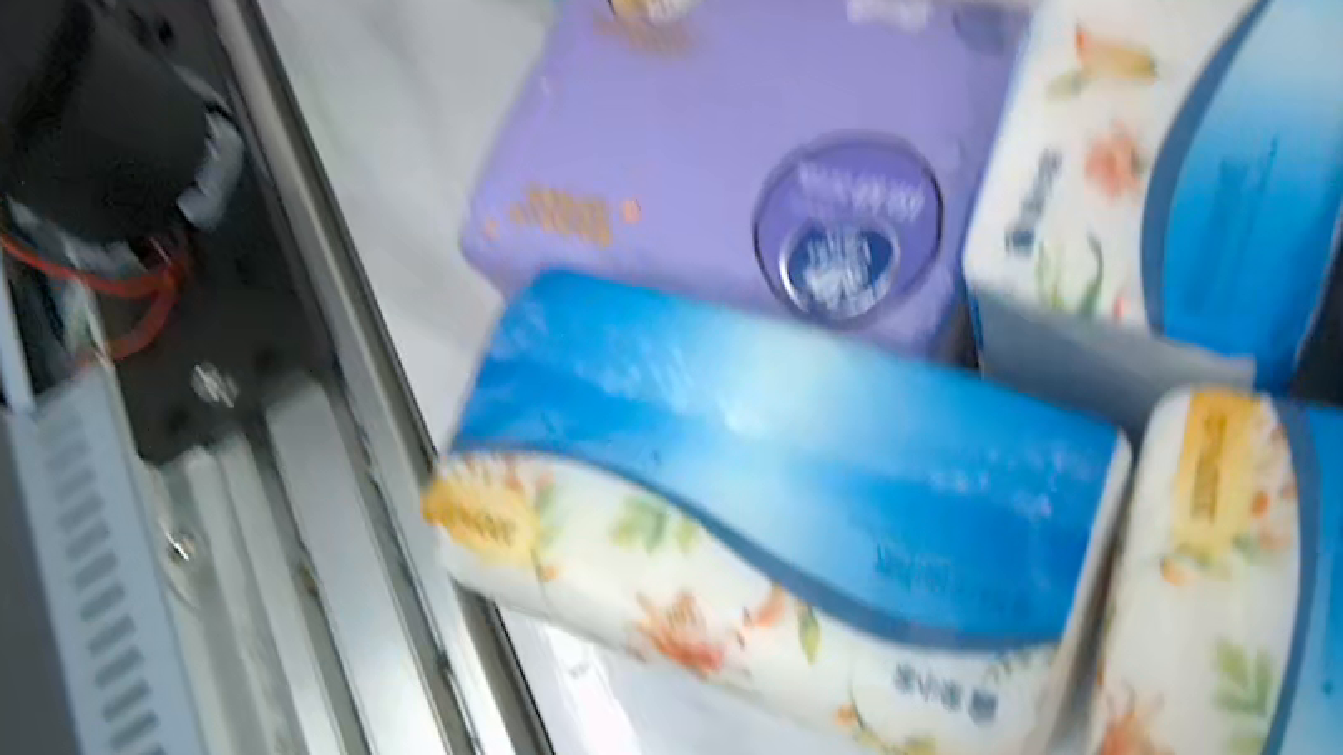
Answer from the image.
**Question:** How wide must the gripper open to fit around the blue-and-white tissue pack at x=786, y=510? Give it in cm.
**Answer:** 6.9 centimetres

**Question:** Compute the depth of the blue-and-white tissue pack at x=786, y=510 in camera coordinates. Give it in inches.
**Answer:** 8.5 inches

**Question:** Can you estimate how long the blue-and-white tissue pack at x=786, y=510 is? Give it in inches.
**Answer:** 5.3 inches

